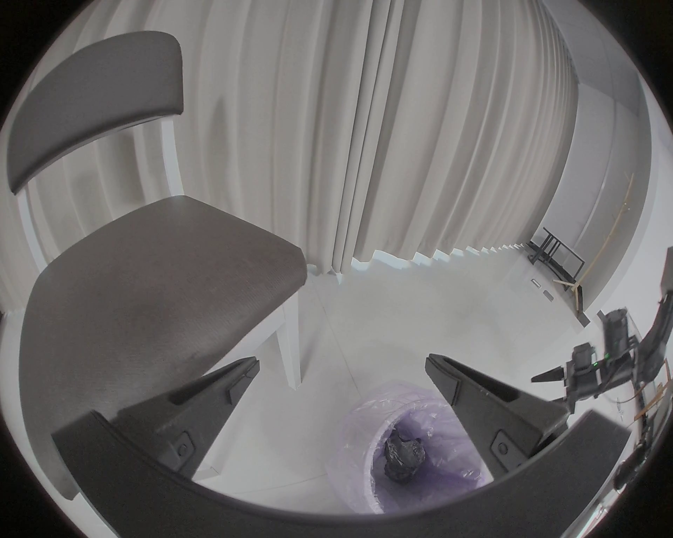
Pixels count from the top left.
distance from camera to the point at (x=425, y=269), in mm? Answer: It's roughly 971 millimetres from the lens.
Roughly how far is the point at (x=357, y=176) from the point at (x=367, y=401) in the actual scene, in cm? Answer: roughly 59.6 centimetres
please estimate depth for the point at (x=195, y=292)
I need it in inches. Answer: The point at (x=195, y=292) sits about 4.4 inches away.
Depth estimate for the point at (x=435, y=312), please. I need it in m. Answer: It's about 0.728 metres away.
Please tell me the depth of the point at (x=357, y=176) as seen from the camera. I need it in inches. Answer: Estimated at 21.4 inches.
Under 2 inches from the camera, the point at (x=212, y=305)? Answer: No.
